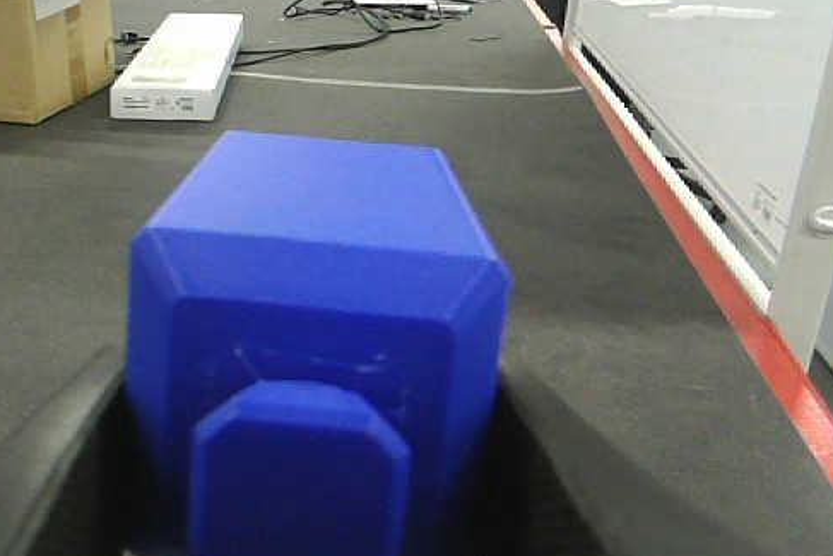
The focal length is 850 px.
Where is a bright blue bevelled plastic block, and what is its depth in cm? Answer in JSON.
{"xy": [320, 312], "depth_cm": 9.3}
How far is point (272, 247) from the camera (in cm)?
10.0
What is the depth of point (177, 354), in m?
0.096
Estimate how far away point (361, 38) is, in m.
1.702
